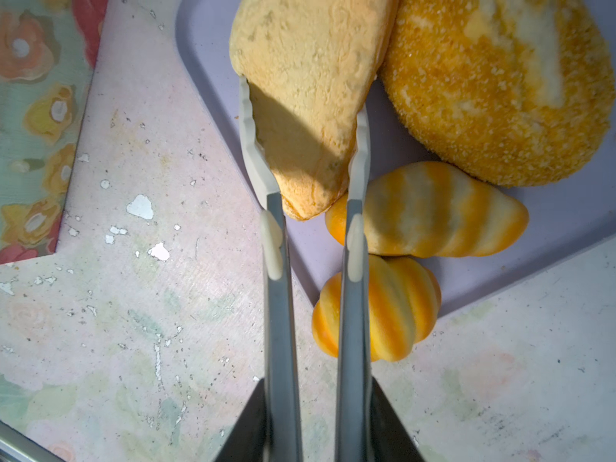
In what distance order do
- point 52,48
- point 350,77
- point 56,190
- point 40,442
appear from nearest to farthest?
point 350,77, point 52,48, point 56,190, point 40,442

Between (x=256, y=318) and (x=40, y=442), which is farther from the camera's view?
(x=40, y=442)

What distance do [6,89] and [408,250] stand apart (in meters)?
0.24

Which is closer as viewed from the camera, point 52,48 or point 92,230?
point 52,48

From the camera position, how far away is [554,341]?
0.20 meters

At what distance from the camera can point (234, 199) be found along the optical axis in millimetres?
202

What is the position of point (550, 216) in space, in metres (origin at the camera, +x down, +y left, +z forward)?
(-0.010, -0.177, 0.186)

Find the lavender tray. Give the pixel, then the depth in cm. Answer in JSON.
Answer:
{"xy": [610, 187], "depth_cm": 18.1}

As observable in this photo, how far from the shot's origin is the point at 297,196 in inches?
5.76

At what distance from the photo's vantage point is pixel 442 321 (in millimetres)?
205

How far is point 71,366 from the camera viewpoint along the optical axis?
233 millimetres

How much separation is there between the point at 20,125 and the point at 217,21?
0.13m

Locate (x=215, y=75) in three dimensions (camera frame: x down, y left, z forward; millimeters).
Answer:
(-101, 64, 188)

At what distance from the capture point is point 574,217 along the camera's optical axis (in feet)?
0.61

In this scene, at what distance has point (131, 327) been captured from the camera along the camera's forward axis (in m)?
0.22

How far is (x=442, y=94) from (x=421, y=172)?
0.132 ft

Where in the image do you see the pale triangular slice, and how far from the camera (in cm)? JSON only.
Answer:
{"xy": [305, 59], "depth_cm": 12.5}

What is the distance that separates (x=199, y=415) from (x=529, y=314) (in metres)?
0.29

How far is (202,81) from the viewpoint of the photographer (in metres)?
0.19
